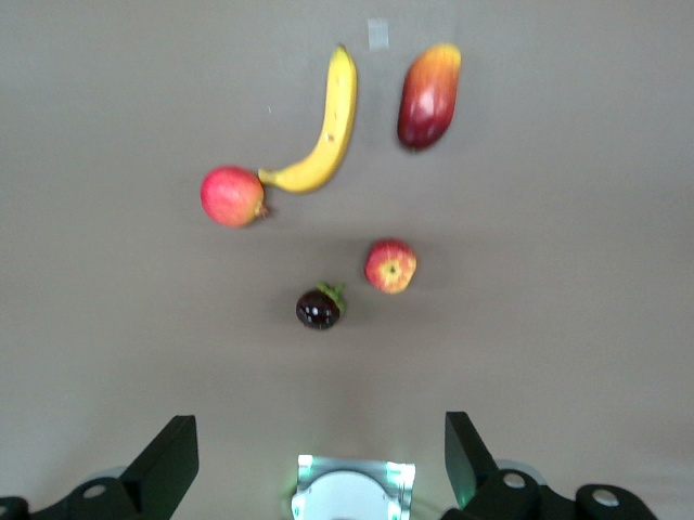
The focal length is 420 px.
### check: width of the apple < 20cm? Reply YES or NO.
YES

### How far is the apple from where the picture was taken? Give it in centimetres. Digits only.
53.0

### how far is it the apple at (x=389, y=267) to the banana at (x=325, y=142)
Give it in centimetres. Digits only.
17.3

